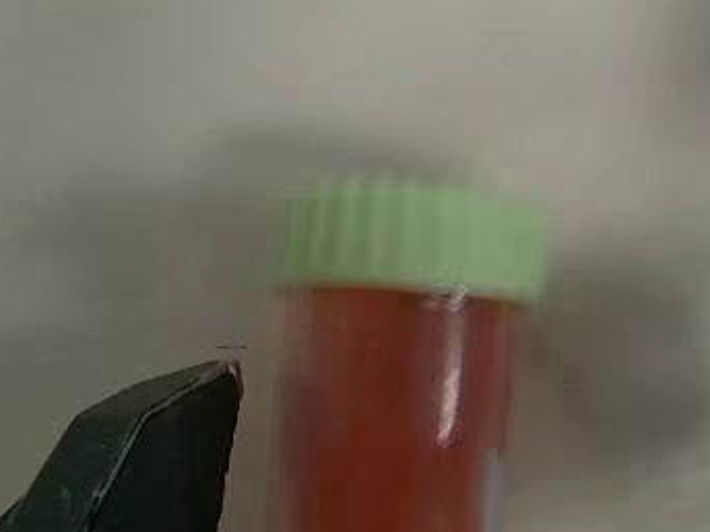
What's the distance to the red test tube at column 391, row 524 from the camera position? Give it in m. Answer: Approximately 0.088 m.
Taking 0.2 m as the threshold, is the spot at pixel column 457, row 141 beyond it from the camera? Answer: Nope.
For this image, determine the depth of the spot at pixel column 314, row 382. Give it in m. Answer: 0.095 m, roughly.
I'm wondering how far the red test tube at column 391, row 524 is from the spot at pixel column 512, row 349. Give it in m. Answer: I get 0.027 m.
